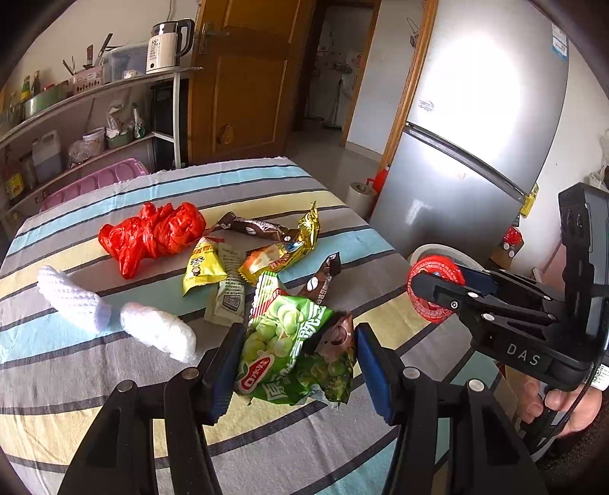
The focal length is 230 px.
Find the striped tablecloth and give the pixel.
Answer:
(115, 381)

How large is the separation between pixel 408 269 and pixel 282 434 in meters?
0.225

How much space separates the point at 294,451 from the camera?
116 mm

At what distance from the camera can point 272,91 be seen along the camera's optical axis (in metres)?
1.158

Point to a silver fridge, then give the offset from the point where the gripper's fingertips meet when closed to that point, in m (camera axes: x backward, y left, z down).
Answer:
[475,125], offset (-0.330, -0.524, -0.460)

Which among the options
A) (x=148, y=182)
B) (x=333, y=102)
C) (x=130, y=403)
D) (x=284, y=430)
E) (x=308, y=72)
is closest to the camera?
(x=130, y=403)

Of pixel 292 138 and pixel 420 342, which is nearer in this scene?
pixel 420 342

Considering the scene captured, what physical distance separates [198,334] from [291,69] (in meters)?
1.649

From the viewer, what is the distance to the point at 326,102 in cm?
292.0

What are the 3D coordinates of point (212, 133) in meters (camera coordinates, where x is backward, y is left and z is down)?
(-1.050, 0.480, -0.717)

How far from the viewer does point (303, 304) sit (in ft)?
0.329

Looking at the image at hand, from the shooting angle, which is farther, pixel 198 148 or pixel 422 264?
pixel 198 148

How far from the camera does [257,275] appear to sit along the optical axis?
0.636 ft

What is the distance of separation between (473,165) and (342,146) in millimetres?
2208

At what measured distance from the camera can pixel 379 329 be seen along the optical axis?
0.638ft

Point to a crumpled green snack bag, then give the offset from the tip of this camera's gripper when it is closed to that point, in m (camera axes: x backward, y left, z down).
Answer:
(293, 353), offset (0.037, 0.003, 0.002)

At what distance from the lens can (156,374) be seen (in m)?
0.132

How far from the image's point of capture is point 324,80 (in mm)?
2592

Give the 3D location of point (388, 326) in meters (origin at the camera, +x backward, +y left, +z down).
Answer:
(-0.198, -0.079, 0.054)

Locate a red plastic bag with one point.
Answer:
[151,236]

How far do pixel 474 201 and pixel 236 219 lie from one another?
732 mm
